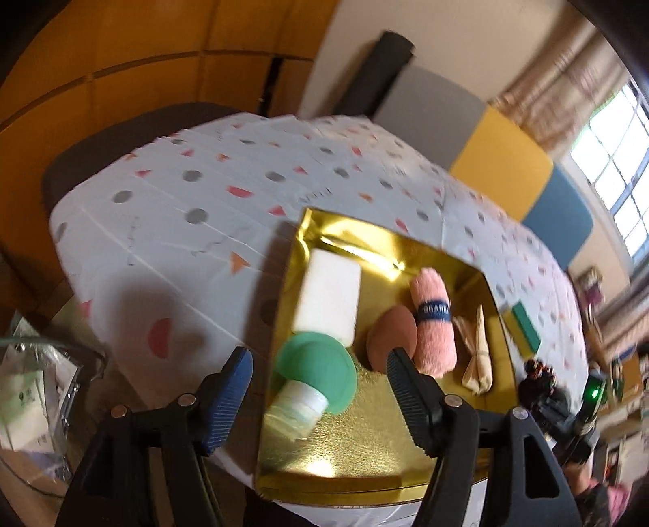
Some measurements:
<question>Does the point at (313, 138) appear closer to the camera than the point at (316, 73) in this picture?</question>
<answer>yes</answer>
<question>Estimate how far from the lens the pink rolled towel is. Tell me briefly.</question>
<answer>Maybe 24.2 centimetres.</answer>
<question>Point to a gold tray, then give the depth in cm.</question>
<answer>(365, 446), 18.5 centimetres</answer>
<question>Find the brown puff. Give the pixel, then the depth in cm.</question>
<answer>(392, 339), 21.2 centimetres</answer>
<question>How far away from the viewer does the green silicone squeeze bottle sit? Tell me briefly.</question>
<answer>Somewhere near 18.0 centimetres.</answer>
